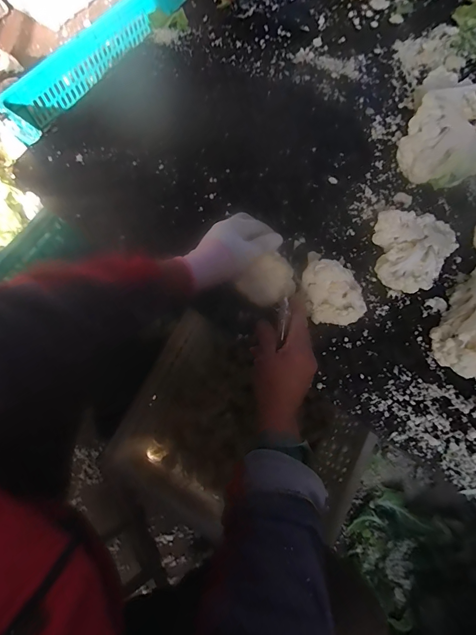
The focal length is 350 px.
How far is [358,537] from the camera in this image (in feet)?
2.512

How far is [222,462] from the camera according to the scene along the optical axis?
2.128ft

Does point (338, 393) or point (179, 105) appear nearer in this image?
point (338, 393)

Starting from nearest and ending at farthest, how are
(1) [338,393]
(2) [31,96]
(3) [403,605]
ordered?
(1) [338,393]
(3) [403,605]
(2) [31,96]

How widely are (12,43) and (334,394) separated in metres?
1.697

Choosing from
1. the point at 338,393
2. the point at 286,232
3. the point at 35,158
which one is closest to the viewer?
the point at 338,393

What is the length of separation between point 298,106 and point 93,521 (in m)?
0.911

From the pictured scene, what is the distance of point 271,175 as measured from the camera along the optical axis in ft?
1.893

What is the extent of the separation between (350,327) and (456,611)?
0.760m

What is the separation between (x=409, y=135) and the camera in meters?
0.519

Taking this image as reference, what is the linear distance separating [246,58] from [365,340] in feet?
1.892

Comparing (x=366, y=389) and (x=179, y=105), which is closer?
(x=366, y=389)

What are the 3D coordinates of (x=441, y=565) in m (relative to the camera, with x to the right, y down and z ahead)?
(0.416, 0.507, 0.737)

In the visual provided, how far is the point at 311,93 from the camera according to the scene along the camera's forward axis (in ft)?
2.054

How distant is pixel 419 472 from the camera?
0.804m

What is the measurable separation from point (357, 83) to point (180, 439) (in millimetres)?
750

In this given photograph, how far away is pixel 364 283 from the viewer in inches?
20.49

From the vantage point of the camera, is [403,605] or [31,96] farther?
[31,96]

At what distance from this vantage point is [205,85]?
0.647 metres

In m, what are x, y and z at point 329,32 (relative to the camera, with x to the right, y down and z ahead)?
(0.179, -0.557, 0.677)

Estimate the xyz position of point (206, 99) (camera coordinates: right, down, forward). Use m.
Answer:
(-0.057, -0.401, 0.636)

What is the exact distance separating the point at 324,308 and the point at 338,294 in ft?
0.086

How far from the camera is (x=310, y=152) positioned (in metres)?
0.582
